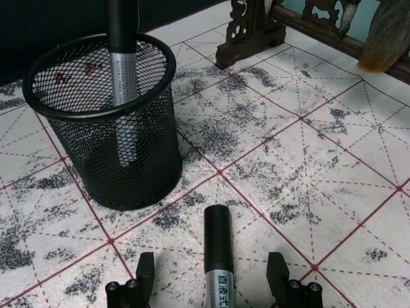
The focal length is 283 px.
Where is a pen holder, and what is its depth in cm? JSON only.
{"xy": [107, 161], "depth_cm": 17.3}
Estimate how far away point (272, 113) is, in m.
0.278
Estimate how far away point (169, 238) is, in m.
0.203
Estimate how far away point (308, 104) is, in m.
0.284
